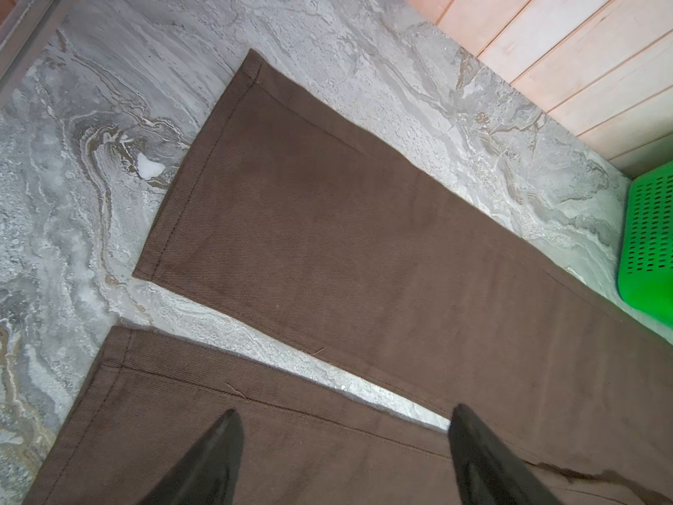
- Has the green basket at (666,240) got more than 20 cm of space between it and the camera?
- Yes
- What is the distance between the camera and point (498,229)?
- It's roughly 34.5 cm from the lens.
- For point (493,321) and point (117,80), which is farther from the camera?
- Point (493,321) is more distant.
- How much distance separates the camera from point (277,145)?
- It's about 27.9 cm away.
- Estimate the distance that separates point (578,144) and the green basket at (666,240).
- 16.0 cm
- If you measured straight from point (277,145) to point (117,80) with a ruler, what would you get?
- 13.5 cm
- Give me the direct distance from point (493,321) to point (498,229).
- About 10.5 cm apart.
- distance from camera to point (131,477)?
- Close to 21.6 cm.
